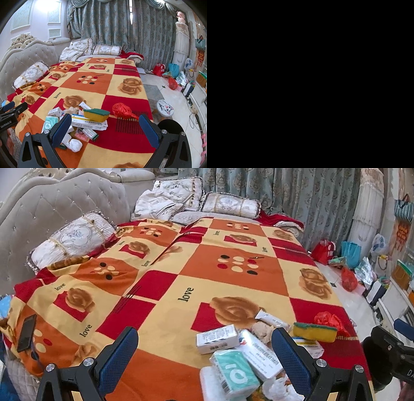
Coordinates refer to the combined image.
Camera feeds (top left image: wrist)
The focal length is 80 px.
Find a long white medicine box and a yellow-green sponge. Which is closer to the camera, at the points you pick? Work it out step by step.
Long white medicine box: pixel (89, 122), depth: about 24.6 cm
Yellow-green sponge: pixel (96, 114), depth: about 22.1 cm
Depths: 22.1 < 24.6
Closer: yellow-green sponge
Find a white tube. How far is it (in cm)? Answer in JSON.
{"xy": [84, 105], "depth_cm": 34.8}
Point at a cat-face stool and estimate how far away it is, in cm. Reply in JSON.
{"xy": [164, 107], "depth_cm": 71.5}
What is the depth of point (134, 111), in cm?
33.2
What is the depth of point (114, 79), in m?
0.56
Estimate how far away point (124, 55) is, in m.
1.51
